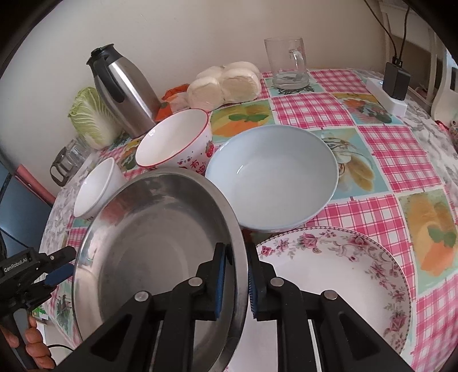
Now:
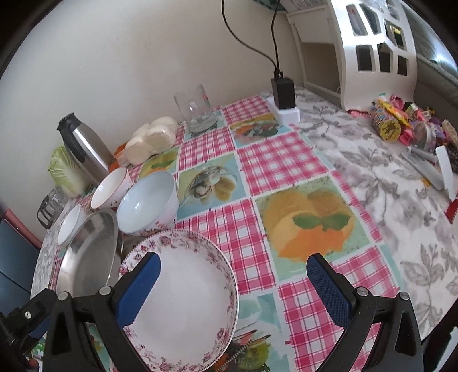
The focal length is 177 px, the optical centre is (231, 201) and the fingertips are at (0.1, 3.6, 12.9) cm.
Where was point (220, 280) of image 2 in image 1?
[381, 300]
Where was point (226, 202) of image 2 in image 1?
[369, 192]
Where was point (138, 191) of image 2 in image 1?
[240, 146]
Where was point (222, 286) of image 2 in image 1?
[382, 306]
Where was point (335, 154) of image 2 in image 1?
[442, 167]
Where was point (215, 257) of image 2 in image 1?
[384, 271]
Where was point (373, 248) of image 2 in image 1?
out of view
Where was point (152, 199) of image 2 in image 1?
[263, 164]
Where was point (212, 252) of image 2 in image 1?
[382, 264]
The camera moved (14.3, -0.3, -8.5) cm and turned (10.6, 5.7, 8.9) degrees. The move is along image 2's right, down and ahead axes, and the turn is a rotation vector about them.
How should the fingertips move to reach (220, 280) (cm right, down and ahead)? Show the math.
In image 1: (381, 300)
Lens distortion: too large to triangulate
Estimated depth ~ 17.3 cm
Right of the camera ~ -1.2 cm
Down from the camera ~ 8.3 cm
From the fingertips = (right, down, depth) - fingertips = (-1.2, 8.3, 17.3) - (0.1, 3.6, 12.9) = (-1.3, 4.7, 4.4) cm
Between the fingers? no
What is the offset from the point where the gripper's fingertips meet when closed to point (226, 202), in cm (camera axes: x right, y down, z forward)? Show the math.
In image 1: (369, 192)
Lens distortion: too large to triangulate
Estimated depth ~ 25.2 cm
Right of the camera = (x - centre x) * depth / focal length = (226 - 231) * 25.2 / 177 = -0.7 cm
Down from the camera = (y - centre y) * depth / focal length = (202 - 201) * 25.2 / 177 = 0.1 cm
From the fingertips = (right, down, depth) - fingertips = (-0.7, 0.1, 25.2) - (0.1, 3.6, 12.9) = (-0.8, -3.5, 12.3) cm
Between the fingers? no
